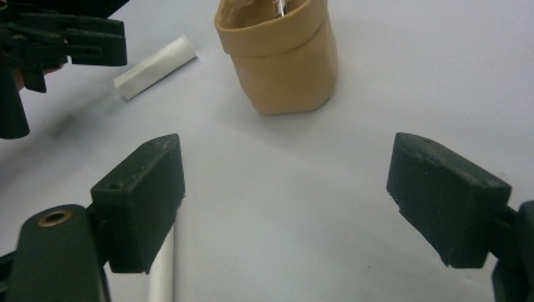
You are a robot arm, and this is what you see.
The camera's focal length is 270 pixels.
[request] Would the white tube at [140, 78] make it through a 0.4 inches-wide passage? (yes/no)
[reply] No
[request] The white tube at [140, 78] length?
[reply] 3.4 inches
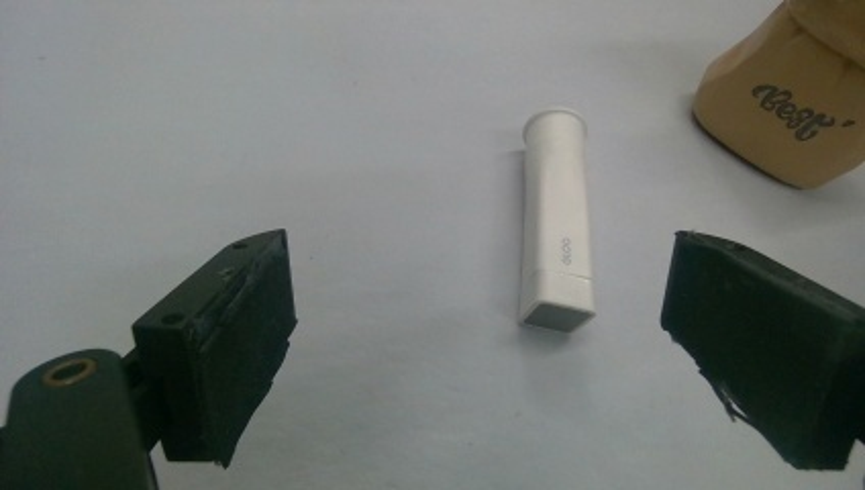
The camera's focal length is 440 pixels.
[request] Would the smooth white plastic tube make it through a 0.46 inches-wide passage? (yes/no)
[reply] No
